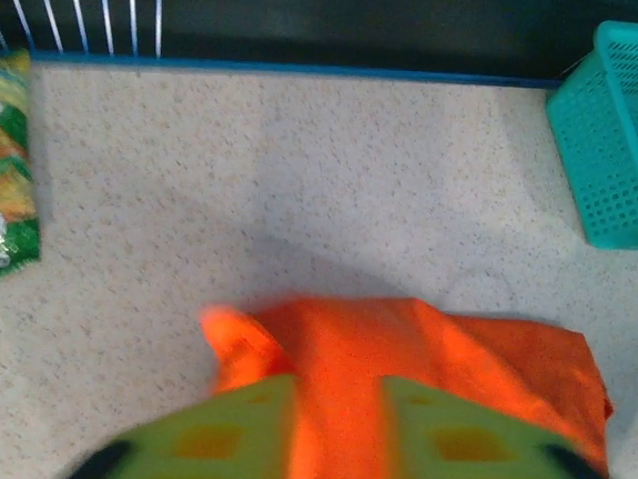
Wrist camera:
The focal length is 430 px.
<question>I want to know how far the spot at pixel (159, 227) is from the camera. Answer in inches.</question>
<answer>13.2 in</answer>
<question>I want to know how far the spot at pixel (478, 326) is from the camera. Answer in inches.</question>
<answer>15.9 in</answer>
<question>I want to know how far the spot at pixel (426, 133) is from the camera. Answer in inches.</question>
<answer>17.8 in</answer>
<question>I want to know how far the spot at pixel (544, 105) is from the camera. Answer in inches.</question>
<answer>21.0 in</answer>
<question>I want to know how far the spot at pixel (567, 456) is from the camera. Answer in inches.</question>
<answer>2.3 in</answer>
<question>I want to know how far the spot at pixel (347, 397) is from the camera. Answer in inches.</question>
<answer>13.0 in</answer>
